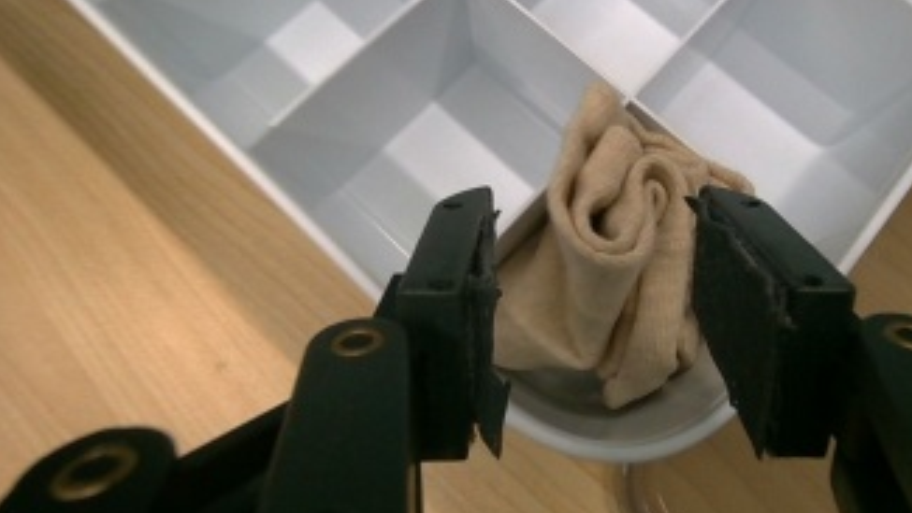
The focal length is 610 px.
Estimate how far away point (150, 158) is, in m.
0.21
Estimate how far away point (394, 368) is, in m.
0.06
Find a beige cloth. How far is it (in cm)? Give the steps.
Location: (596, 312)
Endpoints: (570, 368), (678, 143)
Size in pixels = sqrt((678 - 570)^2 + (368 - 143)^2) = 250 px
True size ≈ 6.0 cm
Depth = focal length * true size / size in pixels = 610 * 6.0 / 250 = 14.6 cm
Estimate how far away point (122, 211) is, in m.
0.21
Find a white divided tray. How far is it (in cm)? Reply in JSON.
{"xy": [447, 12], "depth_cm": 18.3}
